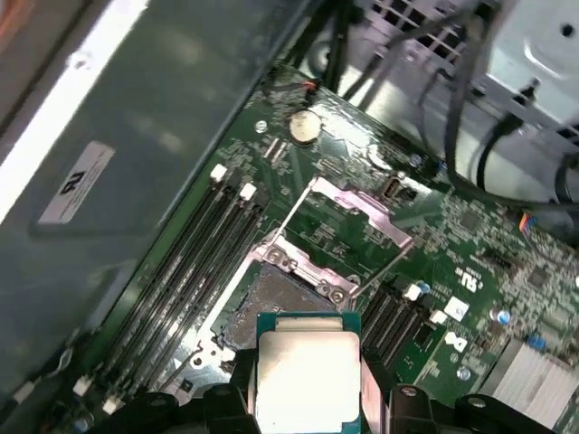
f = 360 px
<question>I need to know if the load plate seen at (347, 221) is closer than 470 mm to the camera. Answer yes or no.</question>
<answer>Yes</answer>
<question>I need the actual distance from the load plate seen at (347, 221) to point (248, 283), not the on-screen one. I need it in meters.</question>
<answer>0.074 m</answer>
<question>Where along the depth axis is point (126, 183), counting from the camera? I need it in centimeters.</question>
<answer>14.6 cm</answer>
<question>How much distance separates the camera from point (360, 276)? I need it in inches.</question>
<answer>9.0 in</answer>
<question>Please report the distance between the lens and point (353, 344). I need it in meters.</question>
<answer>0.151 m</answer>
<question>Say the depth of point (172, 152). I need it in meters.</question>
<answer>0.172 m</answer>
